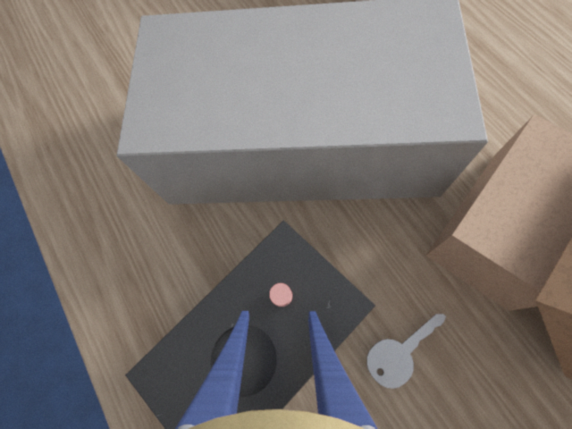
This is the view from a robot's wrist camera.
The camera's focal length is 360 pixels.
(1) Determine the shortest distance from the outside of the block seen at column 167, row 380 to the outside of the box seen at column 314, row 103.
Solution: 3 cm.
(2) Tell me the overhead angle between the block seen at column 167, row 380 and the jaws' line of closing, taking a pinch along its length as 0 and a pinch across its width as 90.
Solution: 46°.
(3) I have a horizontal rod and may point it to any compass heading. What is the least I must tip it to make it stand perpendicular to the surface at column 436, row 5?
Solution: 90°.
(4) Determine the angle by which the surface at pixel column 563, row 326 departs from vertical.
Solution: 0°.
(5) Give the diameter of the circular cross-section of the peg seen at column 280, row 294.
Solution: 1 cm.
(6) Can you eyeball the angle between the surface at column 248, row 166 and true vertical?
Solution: 0°.
